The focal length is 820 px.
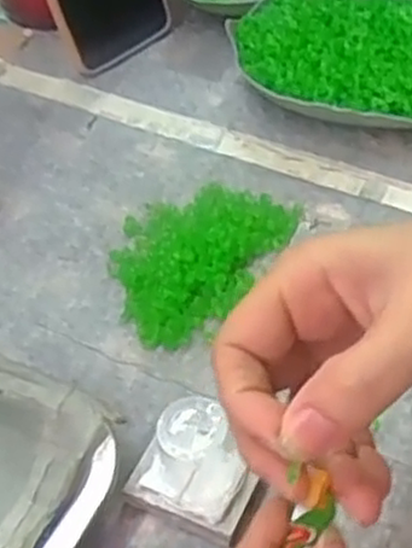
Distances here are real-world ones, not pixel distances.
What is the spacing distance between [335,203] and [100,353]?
0.152 meters

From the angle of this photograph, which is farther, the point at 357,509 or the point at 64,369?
the point at 64,369

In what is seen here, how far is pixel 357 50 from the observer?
0.481 m

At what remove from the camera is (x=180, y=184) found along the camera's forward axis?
464 millimetres

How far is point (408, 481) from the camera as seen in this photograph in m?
0.341

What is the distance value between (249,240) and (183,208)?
0.046 meters

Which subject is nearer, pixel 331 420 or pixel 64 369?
pixel 331 420

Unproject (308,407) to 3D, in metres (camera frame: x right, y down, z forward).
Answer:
(0.029, 0.037, 0.224)

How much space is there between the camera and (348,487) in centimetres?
24.0

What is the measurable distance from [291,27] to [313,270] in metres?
0.288

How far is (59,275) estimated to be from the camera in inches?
16.82

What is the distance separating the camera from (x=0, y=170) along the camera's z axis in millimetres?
479

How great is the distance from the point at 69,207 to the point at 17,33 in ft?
0.560

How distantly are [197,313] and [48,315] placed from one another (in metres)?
0.074

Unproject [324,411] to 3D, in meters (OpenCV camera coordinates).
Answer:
(0.033, 0.038, 0.222)

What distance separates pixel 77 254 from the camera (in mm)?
436

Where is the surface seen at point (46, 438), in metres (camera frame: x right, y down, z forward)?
(-0.067, 0.070, 0.355)

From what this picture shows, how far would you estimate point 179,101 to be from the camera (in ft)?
1.664

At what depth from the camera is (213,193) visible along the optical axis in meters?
0.452

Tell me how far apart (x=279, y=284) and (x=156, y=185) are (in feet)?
0.770
